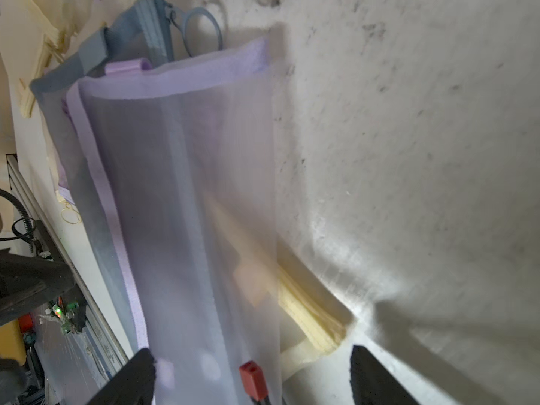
- In this image, is the red plug at pixel column 250, row 373 less than 3 inches from the tips of the fingers? Reply YES or NO.
- YES
